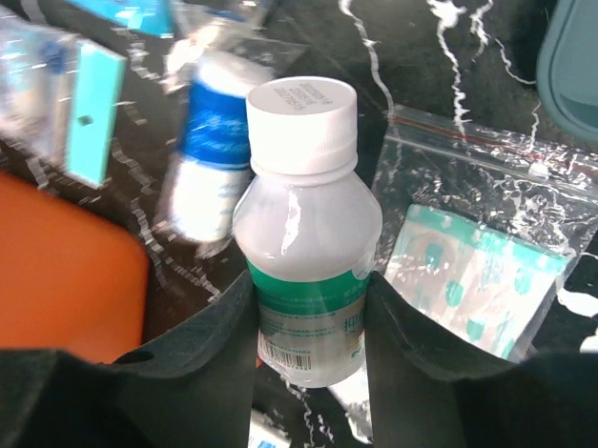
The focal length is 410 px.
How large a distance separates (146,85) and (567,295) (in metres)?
0.217

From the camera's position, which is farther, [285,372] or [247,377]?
[285,372]

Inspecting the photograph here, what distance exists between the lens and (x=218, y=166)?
17.1cm

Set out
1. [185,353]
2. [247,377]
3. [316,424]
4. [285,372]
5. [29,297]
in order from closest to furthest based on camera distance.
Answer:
1. [185,353]
2. [247,377]
3. [285,372]
4. [29,297]
5. [316,424]

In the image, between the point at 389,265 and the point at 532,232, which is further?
the point at 389,265

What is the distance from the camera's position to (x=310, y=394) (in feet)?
0.895

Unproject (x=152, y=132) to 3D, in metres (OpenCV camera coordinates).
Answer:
(-0.073, -0.045, 0.210)

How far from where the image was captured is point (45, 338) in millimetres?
188

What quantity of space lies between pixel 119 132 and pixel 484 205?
180 millimetres

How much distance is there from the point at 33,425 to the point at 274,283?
0.279 ft

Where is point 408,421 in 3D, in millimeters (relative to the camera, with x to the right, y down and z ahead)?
(17, 31, 64)

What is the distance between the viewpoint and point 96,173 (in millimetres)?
234

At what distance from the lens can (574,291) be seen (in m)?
0.177

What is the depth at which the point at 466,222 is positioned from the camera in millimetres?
174

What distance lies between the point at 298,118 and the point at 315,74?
0.271 feet

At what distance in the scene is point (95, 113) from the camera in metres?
0.213

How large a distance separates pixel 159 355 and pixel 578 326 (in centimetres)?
19.1

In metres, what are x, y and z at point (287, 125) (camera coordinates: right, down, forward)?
(-0.003, -0.023, 0.096)

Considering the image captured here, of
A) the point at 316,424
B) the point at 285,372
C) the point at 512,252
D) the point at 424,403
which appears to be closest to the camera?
the point at 424,403

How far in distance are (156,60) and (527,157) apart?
0.164 m

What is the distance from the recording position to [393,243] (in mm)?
191

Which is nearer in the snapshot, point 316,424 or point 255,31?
point 255,31

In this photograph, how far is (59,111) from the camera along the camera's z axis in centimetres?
21.6
